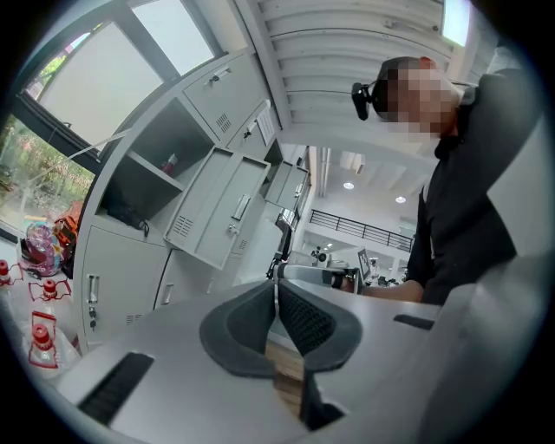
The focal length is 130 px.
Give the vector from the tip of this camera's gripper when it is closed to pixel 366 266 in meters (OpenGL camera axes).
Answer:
(0.167, -0.040, -0.110)

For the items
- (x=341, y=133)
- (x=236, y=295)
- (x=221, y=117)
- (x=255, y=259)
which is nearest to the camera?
(x=236, y=295)

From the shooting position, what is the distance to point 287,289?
0.094 m

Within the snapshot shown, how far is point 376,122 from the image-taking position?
49.12 inches

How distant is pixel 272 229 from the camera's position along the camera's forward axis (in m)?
1.196

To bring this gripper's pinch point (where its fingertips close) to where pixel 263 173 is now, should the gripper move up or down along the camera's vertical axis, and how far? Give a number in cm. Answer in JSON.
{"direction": "up", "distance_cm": 22.5}

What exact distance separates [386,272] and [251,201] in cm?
787.5

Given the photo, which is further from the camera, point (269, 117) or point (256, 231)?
point (256, 231)

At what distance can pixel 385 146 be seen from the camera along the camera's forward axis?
4.290 feet

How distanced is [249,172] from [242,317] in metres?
0.487

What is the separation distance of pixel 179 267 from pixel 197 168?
43.0 cm

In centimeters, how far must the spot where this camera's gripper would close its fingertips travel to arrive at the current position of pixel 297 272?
6.0

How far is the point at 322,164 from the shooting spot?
506.4cm

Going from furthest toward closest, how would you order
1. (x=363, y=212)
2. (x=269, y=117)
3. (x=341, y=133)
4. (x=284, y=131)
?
(x=363, y=212)
(x=284, y=131)
(x=341, y=133)
(x=269, y=117)

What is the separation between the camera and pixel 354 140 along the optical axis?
1.455 m

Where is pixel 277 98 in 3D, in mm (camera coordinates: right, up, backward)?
(11, 1527, -1304)

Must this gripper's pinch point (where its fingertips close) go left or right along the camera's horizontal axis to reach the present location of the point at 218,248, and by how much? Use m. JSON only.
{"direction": "left", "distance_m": 0.203}

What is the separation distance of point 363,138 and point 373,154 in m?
0.268

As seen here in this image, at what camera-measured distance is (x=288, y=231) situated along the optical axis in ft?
9.214

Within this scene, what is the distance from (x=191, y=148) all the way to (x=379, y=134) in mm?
2172

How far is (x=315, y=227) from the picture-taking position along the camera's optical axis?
663.2cm

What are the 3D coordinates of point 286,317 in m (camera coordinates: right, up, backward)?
(0.008, -0.084, -0.095)

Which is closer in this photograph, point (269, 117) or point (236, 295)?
point (236, 295)

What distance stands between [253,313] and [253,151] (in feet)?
2.615

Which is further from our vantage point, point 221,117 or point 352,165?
point 352,165

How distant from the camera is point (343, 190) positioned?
6016mm

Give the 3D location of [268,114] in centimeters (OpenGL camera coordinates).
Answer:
(-5.5, 66.5, -69.6)
